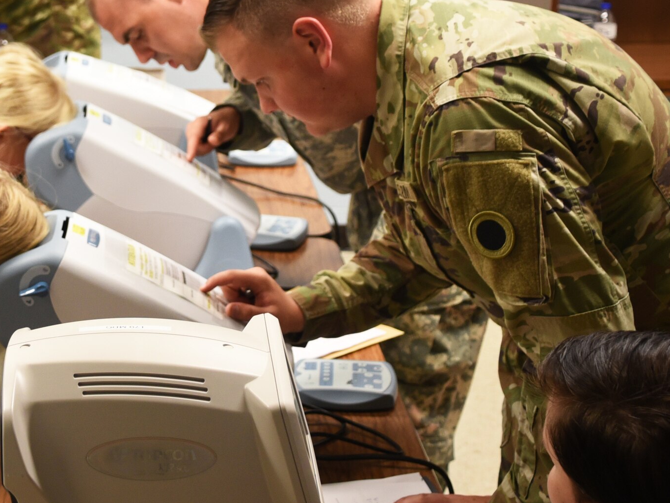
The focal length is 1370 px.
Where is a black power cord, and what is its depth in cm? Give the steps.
Location: (374, 449)
Opposite edges: (305, 415), (452, 484)
Apparent size = sqrt((452 - 305)^2 + (484 - 415)^2) = 162 px
True size ≈ 23.8 cm
Distance = focal length * true size / apparent size = 1370 * 23.8 / 162 = 201.3 cm
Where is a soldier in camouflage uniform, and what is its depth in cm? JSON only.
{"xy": [329, 157], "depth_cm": 262.1}
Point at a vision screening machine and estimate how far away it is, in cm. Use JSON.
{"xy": [120, 452], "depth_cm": 154.4}
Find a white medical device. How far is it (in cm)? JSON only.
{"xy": [105, 279], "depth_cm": 191.8}
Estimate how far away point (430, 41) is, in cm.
177.1
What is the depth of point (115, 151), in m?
2.388
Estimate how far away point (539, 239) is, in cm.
163.8
